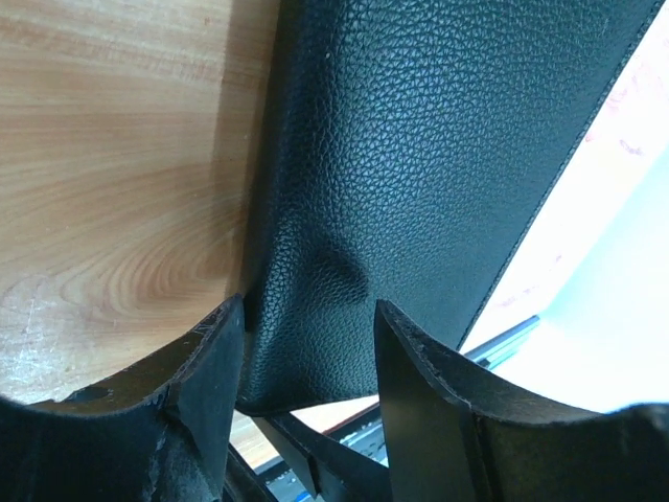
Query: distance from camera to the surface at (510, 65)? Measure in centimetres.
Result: around 14 centimetres
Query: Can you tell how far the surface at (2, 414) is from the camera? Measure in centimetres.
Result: around 3 centimetres
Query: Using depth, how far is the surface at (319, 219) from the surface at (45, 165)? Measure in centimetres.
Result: around 7 centimetres
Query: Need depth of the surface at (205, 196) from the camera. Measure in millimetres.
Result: around 132 millimetres
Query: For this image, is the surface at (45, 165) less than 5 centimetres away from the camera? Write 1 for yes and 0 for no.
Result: 0
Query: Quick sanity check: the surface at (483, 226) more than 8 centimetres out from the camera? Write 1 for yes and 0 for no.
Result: 1
